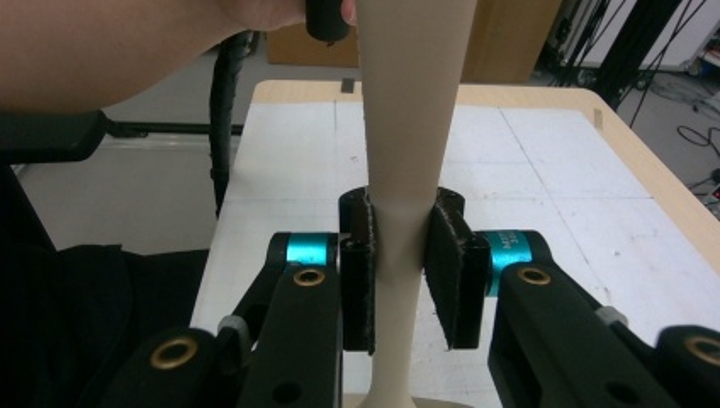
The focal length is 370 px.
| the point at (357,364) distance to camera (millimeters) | 288 |
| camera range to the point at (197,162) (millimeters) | 1449 |
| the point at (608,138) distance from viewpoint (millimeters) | 559 |
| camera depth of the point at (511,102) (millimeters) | 615 |
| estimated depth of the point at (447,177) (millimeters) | 454 |
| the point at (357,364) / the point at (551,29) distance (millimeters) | 2653 |
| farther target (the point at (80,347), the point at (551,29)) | point at (551,29) |
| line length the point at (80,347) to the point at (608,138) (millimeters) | 729 |
